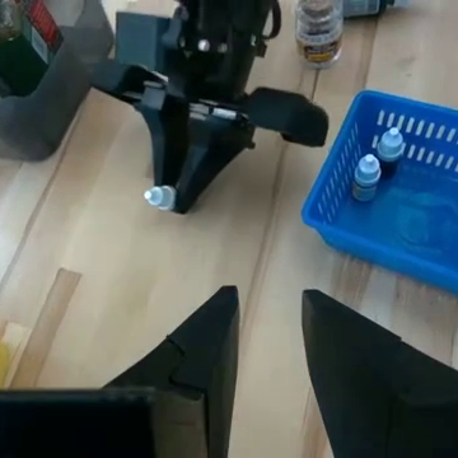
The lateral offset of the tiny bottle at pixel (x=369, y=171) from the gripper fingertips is 8 cm to the right.
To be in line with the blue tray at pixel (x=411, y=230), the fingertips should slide 12 cm to the right.
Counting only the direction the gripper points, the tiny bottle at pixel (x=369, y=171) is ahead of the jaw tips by 19 cm.
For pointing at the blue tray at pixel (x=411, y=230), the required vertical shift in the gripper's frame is down.
